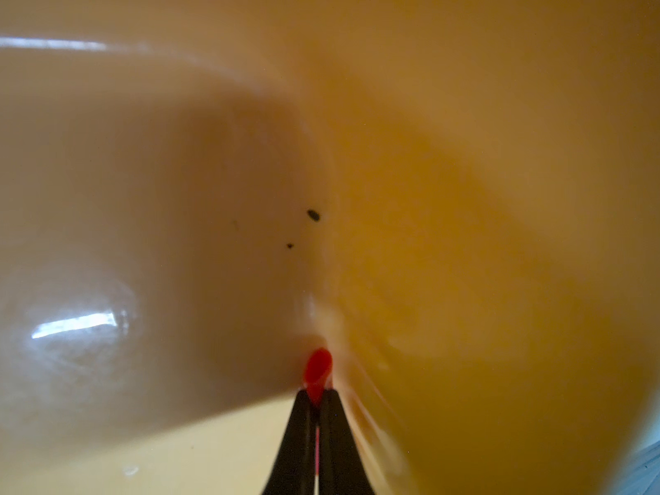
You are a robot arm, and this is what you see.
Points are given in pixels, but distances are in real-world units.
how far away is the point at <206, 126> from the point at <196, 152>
about 0.2 inches

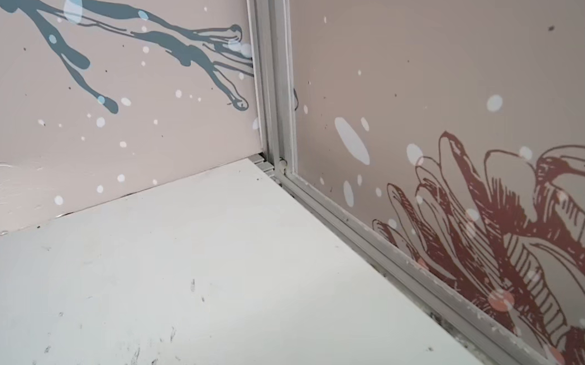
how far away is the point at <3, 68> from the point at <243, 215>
about 11.3 inches

